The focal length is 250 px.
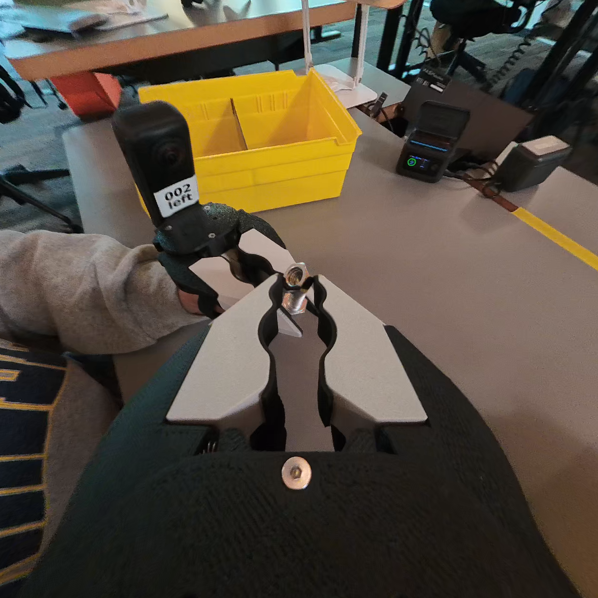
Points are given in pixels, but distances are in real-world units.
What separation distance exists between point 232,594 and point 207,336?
66mm

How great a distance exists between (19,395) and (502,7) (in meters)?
2.794

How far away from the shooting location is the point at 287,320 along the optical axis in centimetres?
17.1

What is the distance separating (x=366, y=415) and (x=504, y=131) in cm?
61.4

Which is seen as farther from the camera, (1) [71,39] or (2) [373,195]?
(1) [71,39]

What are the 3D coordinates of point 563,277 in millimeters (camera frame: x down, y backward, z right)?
(-29, -332, 350)

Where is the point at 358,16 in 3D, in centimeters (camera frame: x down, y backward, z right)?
(-72.3, -64.1, 15.2)

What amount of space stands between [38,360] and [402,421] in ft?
1.047

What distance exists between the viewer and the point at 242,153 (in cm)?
29.9

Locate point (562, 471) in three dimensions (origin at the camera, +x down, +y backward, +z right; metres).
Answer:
(0.155, -0.226, 0.237)

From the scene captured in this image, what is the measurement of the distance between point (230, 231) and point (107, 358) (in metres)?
0.232

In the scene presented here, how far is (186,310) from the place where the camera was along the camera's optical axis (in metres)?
0.264

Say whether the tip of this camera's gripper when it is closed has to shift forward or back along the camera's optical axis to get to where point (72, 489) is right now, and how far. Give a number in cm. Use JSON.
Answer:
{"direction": "forward", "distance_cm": 4.7}

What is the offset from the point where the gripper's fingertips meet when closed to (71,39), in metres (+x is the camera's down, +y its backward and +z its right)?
(-0.478, -0.322, -0.431)

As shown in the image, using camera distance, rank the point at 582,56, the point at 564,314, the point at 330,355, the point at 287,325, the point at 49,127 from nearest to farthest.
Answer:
the point at 330,355 → the point at 287,325 → the point at 564,314 → the point at 582,56 → the point at 49,127

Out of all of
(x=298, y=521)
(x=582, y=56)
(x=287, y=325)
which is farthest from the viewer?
(x=582, y=56)

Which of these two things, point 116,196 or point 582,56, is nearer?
point 116,196

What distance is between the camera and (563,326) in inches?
11.69

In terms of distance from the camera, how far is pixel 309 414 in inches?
9.94

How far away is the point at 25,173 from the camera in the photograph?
1258 mm

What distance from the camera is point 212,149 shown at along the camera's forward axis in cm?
46.7

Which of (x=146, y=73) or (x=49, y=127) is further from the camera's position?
(x=49, y=127)

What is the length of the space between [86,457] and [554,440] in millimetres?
428

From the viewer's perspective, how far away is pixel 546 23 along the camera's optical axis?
2413mm

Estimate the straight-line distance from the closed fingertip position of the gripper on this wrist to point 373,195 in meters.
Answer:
0.333

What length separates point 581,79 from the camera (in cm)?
125.6

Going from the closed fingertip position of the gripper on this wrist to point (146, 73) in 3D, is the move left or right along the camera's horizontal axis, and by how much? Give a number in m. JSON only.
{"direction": "left", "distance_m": 0.329}
